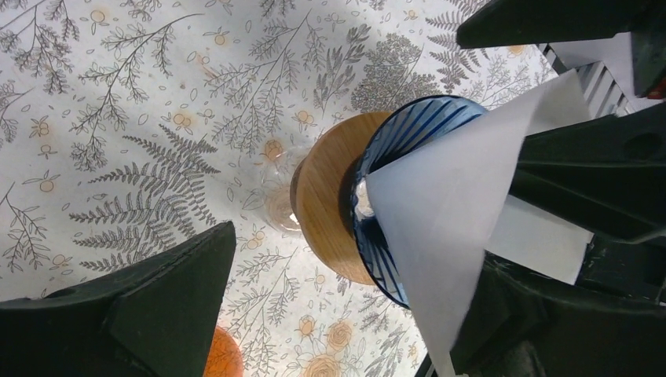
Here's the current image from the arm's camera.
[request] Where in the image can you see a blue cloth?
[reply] I can't see the blue cloth here.
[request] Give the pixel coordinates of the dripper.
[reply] x=408, y=129
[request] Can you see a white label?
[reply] No.
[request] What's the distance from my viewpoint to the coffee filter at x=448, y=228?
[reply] The coffee filter at x=448, y=228 lies at roughly 10.9 centimetres from the camera.
